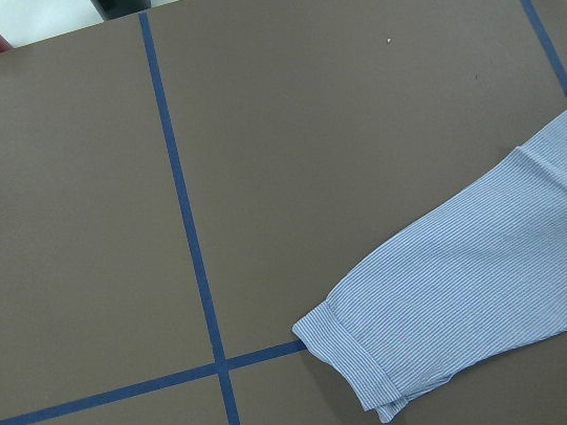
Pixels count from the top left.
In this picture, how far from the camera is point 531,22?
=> 0.521 meters
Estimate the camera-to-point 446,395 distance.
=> 0.430 meters
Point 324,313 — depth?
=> 0.449 meters
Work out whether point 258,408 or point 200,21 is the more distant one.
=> point 200,21
